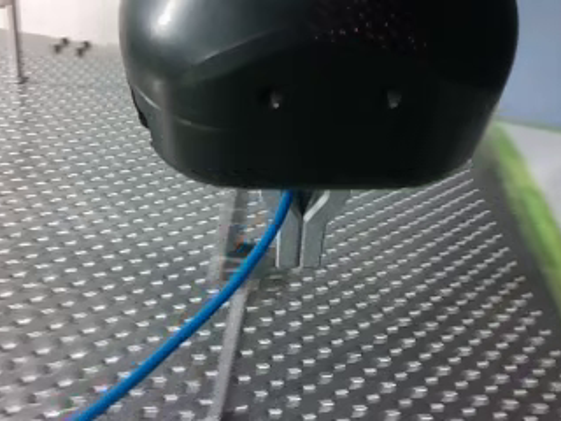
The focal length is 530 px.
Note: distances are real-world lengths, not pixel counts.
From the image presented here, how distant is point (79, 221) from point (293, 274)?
17.2 cm

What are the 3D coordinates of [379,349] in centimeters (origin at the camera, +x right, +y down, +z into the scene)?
(6.6, 9.3, 35.6)

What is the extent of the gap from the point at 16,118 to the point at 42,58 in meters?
0.17

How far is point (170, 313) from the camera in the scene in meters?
0.35

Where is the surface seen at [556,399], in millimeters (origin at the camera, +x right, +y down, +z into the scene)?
(178, 122, 349)

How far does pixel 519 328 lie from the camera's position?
401 mm

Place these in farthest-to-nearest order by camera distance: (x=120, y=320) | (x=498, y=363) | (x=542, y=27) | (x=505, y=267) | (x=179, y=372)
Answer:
1. (x=542, y=27)
2. (x=505, y=267)
3. (x=498, y=363)
4. (x=120, y=320)
5. (x=179, y=372)

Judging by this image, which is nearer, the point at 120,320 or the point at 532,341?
the point at 120,320

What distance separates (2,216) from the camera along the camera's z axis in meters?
0.40

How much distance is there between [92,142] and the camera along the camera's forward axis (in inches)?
20.29

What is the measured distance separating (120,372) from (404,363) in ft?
0.59

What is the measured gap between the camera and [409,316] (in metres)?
0.39

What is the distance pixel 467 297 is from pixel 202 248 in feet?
0.69

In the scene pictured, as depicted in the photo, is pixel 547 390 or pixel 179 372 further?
pixel 547 390

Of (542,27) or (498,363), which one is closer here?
(498,363)

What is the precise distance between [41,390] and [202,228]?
181 millimetres

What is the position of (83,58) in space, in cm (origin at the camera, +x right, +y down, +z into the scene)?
(-25.4, -19.5, 68.5)

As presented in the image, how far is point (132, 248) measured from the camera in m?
0.40

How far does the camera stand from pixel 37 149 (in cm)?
48.9

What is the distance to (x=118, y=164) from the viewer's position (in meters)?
0.49

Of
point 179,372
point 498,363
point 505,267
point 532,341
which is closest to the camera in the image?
point 179,372

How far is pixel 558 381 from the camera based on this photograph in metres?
0.36

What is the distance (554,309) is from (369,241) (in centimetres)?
15.2
